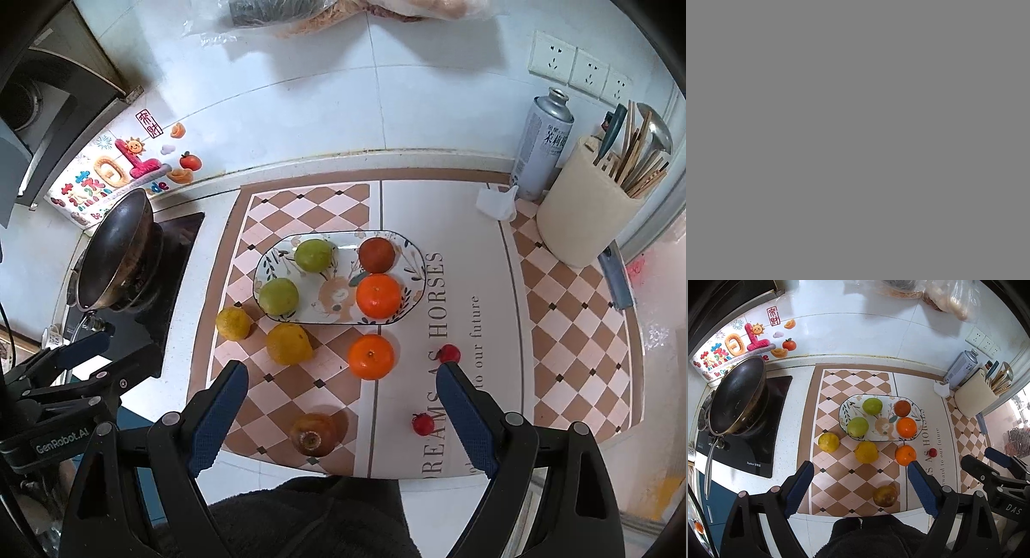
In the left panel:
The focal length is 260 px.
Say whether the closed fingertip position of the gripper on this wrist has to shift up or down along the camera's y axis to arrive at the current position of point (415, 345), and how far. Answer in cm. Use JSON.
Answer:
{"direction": "down", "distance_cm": 4.2}

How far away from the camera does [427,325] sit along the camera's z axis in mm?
380

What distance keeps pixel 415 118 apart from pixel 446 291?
1.048 feet

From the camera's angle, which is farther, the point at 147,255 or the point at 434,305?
the point at 147,255

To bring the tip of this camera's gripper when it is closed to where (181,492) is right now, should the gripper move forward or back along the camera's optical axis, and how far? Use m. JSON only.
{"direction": "back", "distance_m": 0.086}

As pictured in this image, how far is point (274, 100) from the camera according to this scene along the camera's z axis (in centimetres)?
37.5

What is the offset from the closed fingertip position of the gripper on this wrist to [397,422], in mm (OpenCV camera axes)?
(77, 147, 206)

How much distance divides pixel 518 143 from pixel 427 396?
51.7 cm

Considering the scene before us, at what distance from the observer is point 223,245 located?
0.521 metres

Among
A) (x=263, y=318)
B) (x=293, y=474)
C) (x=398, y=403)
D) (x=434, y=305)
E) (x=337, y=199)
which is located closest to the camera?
(x=398, y=403)

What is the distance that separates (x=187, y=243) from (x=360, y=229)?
16.08 inches

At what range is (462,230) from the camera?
429mm

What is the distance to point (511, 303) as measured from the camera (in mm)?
364

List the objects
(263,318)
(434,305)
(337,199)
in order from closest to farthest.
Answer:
1. (434,305)
2. (263,318)
3. (337,199)

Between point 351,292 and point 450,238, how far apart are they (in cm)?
19.7

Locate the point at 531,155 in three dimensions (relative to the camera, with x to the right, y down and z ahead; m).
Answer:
(0.342, -0.245, 0.336)

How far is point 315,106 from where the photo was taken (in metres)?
0.390

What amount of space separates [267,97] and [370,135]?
0.210 metres

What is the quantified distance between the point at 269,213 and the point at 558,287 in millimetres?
584

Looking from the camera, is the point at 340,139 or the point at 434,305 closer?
the point at 434,305

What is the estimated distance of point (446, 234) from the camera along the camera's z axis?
0.432 m

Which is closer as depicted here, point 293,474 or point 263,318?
point 263,318

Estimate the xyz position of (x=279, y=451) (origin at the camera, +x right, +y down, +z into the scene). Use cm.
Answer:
(-9.4, 24.5, 34.5)

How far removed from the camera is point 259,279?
1.440 ft

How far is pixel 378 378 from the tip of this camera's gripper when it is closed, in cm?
23.0

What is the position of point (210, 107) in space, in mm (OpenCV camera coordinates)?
(-252, -356, 372)

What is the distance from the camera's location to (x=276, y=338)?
0.354 meters
